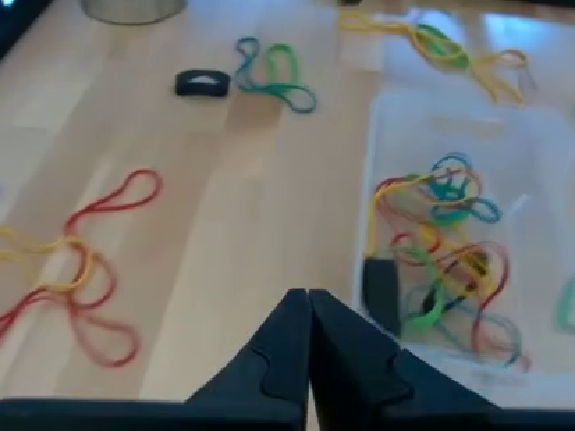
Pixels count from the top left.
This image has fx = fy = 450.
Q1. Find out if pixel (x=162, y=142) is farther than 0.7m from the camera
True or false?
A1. false

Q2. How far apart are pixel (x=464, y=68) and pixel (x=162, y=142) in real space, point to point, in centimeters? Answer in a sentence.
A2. The direct distance between pixel (x=464, y=68) and pixel (x=162, y=142) works out to 33.0cm.

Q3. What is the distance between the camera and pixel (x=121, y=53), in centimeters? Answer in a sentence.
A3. Seen from the camera, pixel (x=121, y=53) lies at a depth of 46.3cm.

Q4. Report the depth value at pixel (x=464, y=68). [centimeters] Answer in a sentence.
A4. Pixel (x=464, y=68) lies at roughly 50.1cm from the camera.

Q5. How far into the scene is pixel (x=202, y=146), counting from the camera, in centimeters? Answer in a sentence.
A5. From where the picture was taken, pixel (x=202, y=146) is about 39.1cm away.

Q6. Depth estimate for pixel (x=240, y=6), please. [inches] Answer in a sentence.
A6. Pixel (x=240, y=6) sits 21.3in from the camera.

